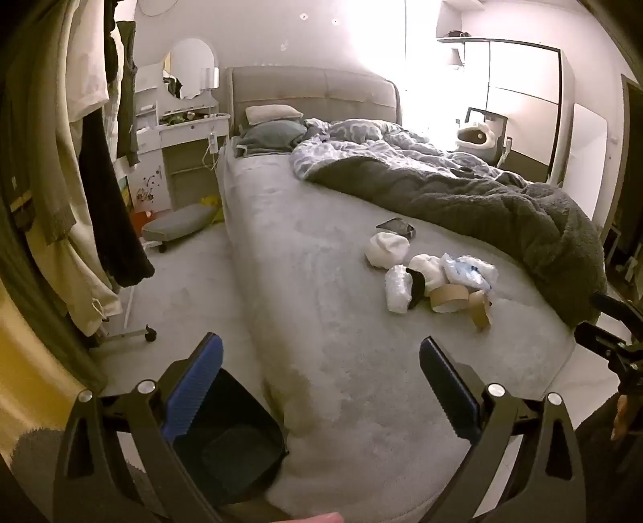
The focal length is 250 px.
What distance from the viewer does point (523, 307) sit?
0.943 feet

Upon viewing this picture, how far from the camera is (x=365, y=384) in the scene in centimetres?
22.0

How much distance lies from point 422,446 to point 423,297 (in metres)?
0.197

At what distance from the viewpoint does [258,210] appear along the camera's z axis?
58.8cm

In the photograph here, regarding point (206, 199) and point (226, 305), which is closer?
point (226, 305)

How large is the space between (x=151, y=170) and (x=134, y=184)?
15.7 centimetres

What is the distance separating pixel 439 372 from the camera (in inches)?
3.23

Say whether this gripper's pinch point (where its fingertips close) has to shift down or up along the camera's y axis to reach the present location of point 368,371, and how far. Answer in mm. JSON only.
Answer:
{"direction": "down", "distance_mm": 72}

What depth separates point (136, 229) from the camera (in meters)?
1.280

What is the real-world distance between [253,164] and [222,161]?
52.8 cm

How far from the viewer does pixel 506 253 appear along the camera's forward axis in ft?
1.340

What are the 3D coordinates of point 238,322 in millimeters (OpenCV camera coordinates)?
(-283, 198, 823)

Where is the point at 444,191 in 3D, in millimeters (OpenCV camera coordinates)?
(320, -192, 554)

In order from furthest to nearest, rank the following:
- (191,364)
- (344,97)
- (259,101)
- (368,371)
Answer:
1. (344,97)
2. (259,101)
3. (368,371)
4. (191,364)

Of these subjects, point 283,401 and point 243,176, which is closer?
point 283,401

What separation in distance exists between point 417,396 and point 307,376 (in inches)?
4.60

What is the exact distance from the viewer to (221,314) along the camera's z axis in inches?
33.53

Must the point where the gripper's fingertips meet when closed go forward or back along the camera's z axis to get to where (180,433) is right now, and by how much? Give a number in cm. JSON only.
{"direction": "back", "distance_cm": 7.3}

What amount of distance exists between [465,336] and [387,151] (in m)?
1.085

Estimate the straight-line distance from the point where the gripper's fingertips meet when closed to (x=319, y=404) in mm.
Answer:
137

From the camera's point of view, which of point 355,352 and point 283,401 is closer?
point 355,352

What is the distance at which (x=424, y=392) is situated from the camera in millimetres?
203

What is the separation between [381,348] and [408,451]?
11.7 cm

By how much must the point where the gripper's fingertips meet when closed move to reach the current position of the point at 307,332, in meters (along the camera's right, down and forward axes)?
(-0.014, 0.043, 0.154)

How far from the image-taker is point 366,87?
1695 mm

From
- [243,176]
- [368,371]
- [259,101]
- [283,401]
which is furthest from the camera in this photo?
[259,101]

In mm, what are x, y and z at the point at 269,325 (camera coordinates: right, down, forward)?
(-71, 84, 339)
